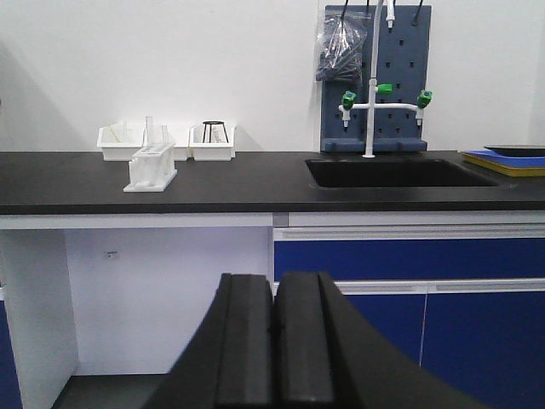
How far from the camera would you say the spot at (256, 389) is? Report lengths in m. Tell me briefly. About 0.07 meters.
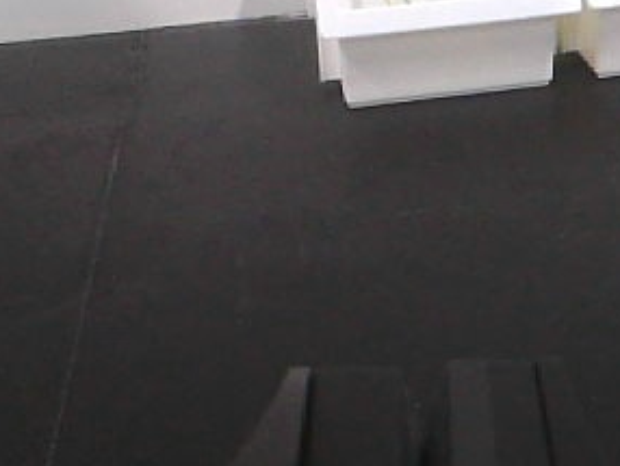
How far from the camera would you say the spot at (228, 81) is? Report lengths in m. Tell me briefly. About 0.71 meters.
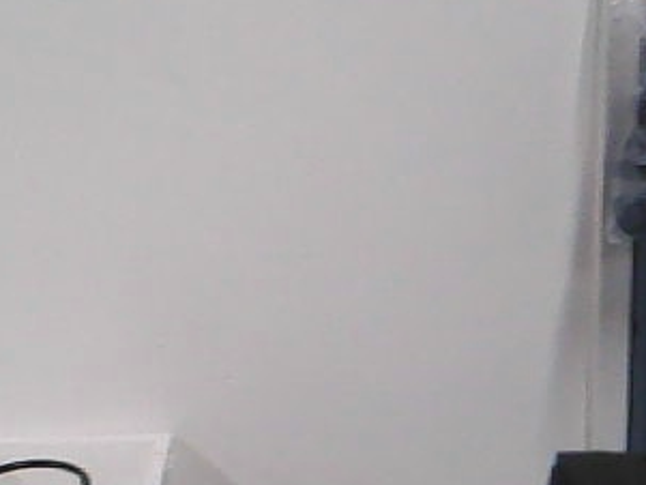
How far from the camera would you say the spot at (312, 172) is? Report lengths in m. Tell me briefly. About 0.76 meters.
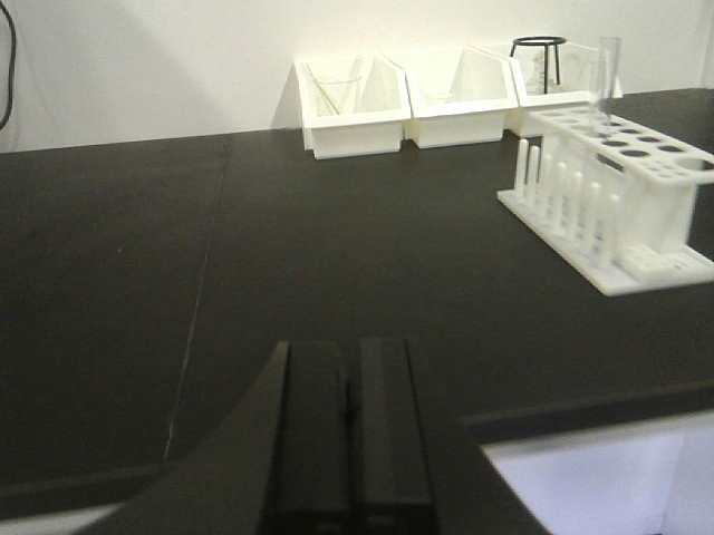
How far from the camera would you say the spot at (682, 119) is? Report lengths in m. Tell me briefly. About 0.87 meters.
